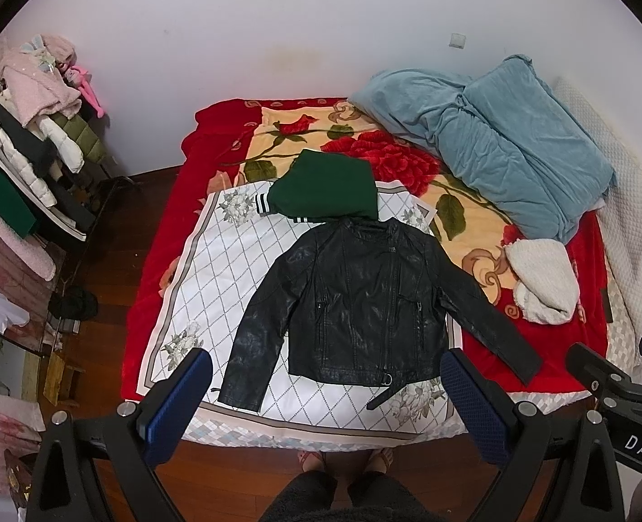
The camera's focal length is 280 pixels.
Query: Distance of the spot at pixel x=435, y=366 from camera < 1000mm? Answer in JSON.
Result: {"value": true}
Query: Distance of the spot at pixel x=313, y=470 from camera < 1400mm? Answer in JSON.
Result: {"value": true}
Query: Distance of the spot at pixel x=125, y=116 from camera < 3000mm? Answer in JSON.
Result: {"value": true}
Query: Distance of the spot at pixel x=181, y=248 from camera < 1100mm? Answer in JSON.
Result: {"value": true}
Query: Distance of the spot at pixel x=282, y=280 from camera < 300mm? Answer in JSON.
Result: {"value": false}
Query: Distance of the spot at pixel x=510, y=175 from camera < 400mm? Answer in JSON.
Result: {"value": false}
